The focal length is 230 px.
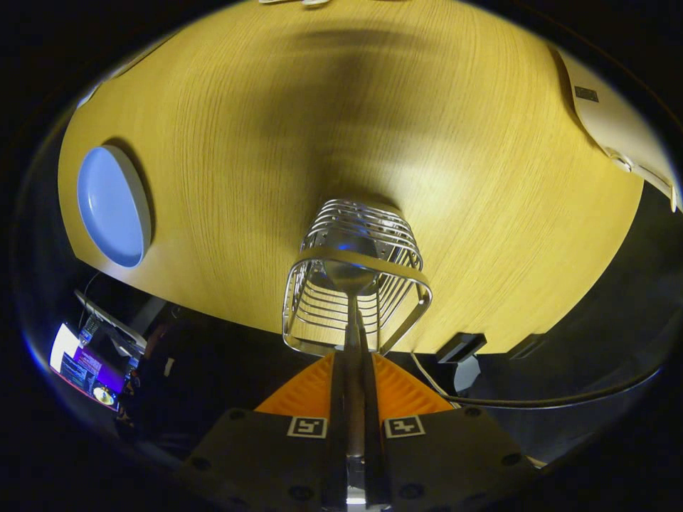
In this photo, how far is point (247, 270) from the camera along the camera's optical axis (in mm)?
244

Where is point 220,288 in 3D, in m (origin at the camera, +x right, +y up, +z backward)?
(-0.158, -0.046, -0.274)

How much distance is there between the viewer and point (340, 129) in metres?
0.144

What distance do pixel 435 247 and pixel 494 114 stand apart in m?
0.145

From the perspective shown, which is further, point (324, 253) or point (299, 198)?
point (299, 198)

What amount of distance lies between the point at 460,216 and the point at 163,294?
0.443 m

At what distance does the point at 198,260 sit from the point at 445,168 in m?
0.281

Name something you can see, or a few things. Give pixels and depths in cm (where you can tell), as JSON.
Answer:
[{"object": "small black box", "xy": [460, 347], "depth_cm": 28.0}, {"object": "spoon", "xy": [350, 267]}, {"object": "wire cutlery holder", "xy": [393, 242]}, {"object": "cable", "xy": [535, 403]}, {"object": "wooden table", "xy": [464, 142], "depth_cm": 13.5}, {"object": "blue plate", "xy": [112, 206]}]

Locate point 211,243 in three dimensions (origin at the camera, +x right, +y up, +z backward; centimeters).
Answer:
(-14.2, 1.7, -22.7)

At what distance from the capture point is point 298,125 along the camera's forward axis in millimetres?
144

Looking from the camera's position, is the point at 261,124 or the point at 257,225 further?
the point at 257,225

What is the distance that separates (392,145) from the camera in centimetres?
14.7

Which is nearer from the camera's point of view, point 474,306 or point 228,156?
point 228,156

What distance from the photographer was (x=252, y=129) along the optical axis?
0.486 feet

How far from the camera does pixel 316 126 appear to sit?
0.144 meters

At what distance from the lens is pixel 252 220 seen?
7.96 inches

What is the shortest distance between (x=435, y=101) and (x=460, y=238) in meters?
0.134

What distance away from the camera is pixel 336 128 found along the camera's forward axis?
0.144m
